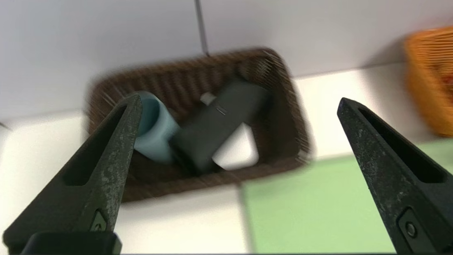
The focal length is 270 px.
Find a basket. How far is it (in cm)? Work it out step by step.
Location: (443, 49)
Edge pixels: (443, 28), (443, 135)
Size in pixels = 135 − 28 = 107 px
Real size ≈ 17.6 cm
Depth = focal length × real size ÷ size in pixels = 270 × 17.6 ÷ 107 = 44.4 cm
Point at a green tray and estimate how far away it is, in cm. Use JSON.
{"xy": [313, 215], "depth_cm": 39.7}
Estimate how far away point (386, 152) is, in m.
0.087
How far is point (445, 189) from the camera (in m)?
0.072
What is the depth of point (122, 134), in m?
0.096
